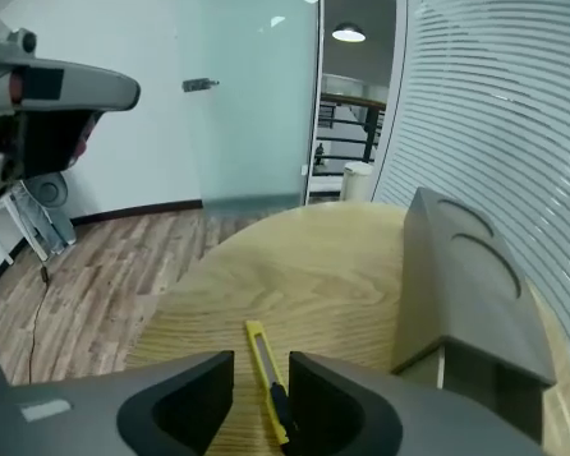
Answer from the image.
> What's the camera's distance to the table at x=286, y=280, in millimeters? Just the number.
183
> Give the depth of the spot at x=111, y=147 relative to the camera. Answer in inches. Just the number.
45.1
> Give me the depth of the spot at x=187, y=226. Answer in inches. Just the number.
57.1
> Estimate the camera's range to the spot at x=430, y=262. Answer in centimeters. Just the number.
13.5
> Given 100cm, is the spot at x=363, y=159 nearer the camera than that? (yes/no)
no
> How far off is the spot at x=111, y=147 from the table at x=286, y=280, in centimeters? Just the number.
180.2
